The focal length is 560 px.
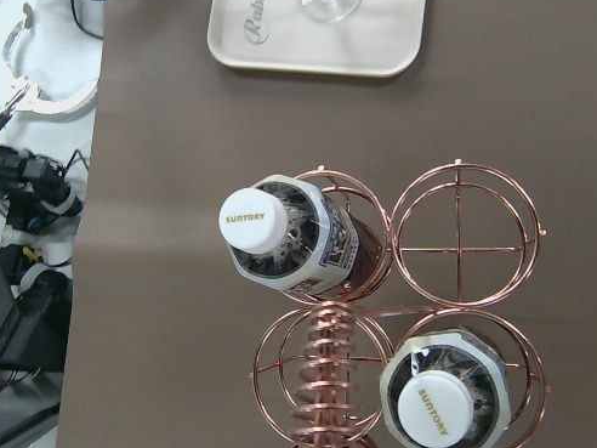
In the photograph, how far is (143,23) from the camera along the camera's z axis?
617mm

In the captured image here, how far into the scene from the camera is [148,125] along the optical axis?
0.604 metres

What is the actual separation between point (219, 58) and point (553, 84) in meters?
0.331

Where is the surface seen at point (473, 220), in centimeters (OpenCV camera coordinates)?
(16.6, -0.3, 54.0)

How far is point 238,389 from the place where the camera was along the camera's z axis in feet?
1.837

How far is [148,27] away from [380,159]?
0.294 meters

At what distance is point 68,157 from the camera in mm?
730

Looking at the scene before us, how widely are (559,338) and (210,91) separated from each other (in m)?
0.418

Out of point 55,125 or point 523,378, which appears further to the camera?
point 55,125

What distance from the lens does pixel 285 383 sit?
552 millimetres

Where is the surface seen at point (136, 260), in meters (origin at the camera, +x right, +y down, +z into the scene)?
(-0.171, 0.038, 0.590)

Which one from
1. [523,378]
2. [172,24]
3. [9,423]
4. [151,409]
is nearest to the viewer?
[523,378]

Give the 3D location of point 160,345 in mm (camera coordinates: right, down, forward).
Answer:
(-141, 125, 577)

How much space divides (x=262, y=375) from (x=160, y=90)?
0.319 metres

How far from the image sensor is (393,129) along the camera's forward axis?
561 mm

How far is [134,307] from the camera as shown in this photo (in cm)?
58.6

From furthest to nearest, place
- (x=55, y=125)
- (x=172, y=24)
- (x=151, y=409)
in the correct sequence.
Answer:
1. (x=55, y=125)
2. (x=172, y=24)
3. (x=151, y=409)

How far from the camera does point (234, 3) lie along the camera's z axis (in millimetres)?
601

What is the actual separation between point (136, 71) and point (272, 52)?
0.152 meters

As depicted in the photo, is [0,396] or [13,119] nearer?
[0,396]

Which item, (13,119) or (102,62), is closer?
(102,62)

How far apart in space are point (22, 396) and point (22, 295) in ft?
0.431

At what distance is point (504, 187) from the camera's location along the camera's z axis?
53.9 cm
